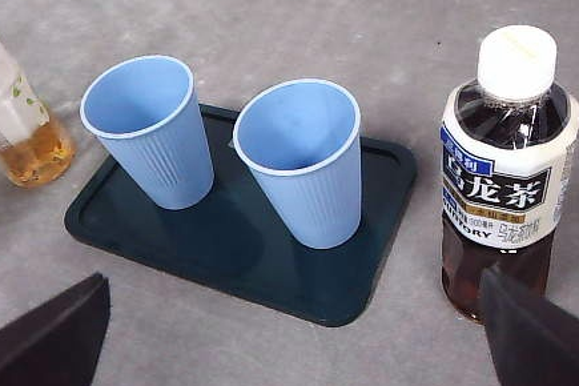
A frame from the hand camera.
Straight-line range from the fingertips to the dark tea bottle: 17.2cm.
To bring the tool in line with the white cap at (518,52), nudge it right.
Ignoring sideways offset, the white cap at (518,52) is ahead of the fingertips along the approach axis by 14.2cm.
